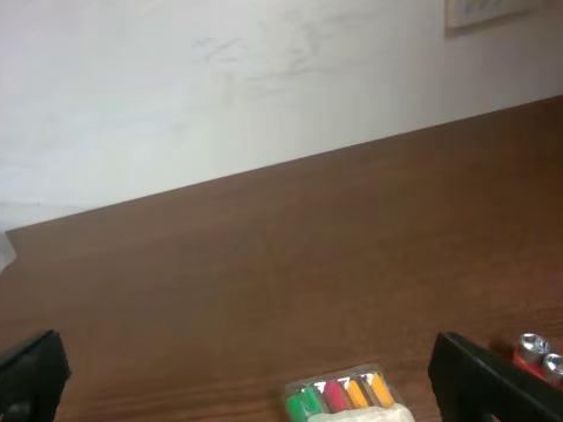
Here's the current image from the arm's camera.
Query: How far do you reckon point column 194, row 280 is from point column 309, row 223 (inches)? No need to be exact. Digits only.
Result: 6
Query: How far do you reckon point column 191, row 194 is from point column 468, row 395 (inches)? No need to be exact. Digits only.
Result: 22
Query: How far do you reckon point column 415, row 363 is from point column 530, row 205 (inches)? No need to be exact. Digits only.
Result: 9
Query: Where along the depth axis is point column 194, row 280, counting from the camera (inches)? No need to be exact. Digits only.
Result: 16
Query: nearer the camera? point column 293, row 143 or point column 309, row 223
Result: point column 309, row 223
